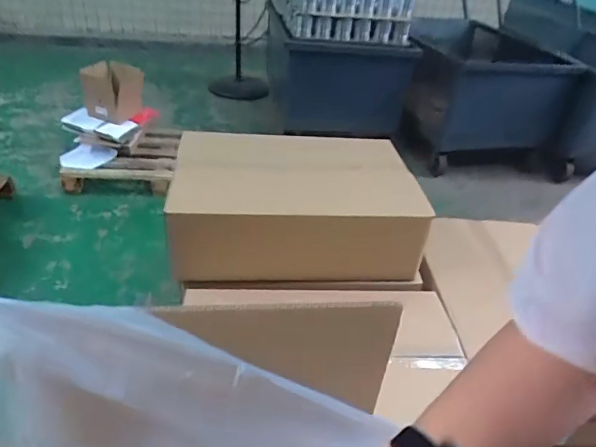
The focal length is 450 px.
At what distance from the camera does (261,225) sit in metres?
0.933

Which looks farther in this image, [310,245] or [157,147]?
[157,147]

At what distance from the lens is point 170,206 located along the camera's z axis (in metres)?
1.165

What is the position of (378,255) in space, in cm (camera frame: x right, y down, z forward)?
(18.5, 7.3, 103.6)

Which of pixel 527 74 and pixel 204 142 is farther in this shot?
pixel 527 74

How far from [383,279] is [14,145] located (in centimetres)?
230.6

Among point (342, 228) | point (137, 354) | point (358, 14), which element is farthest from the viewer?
point (358, 14)

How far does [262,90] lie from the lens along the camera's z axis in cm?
273.1

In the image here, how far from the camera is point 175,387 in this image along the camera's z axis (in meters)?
0.375

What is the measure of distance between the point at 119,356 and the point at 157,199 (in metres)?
1.867

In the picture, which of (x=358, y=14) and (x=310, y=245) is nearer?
(x=310, y=245)

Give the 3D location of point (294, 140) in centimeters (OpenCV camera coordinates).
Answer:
(-1.1, -22.6, 122.7)

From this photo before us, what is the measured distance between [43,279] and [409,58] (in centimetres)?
183.0

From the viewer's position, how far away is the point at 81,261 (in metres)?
1.763

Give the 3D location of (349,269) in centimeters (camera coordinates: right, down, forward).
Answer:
(12.0, 10.7, 105.2)

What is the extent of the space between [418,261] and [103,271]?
4.102ft

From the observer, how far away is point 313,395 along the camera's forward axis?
14.73 inches

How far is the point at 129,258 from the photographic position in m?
1.845

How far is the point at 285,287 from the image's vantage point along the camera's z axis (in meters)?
1.030

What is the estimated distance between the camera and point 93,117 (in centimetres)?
220.6

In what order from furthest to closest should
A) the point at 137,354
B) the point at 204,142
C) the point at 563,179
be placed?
1. the point at 563,179
2. the point at 204,142
3. the point at 137,354

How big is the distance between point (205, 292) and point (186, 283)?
0.047 meters

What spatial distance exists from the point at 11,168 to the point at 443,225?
208.7 cm
